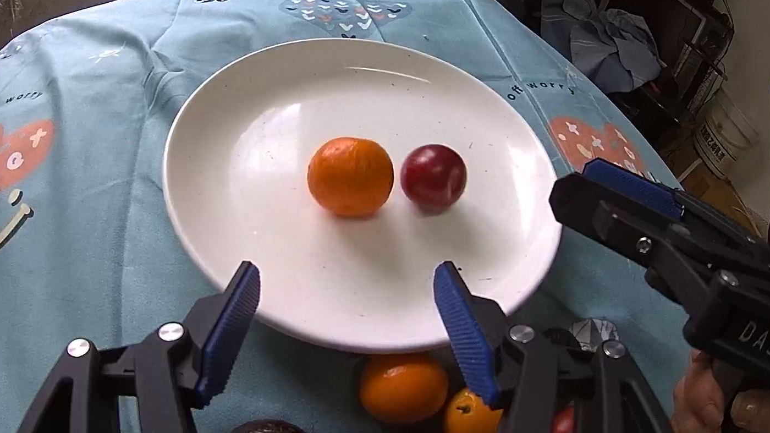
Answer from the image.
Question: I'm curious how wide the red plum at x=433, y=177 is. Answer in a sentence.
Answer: The estimated width of the red plum at x=433, y=177 is 1.5 inches.

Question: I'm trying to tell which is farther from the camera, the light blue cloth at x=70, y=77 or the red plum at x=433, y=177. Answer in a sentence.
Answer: Between the light blue cloth at x=70, y=77 and the red plum at x=433, y=177, the one lying at greater depth is the light blue cloth.

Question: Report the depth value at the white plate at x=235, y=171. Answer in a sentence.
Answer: The distance between the lens and the white plate at x=235, y=171 is 8.1 inches.

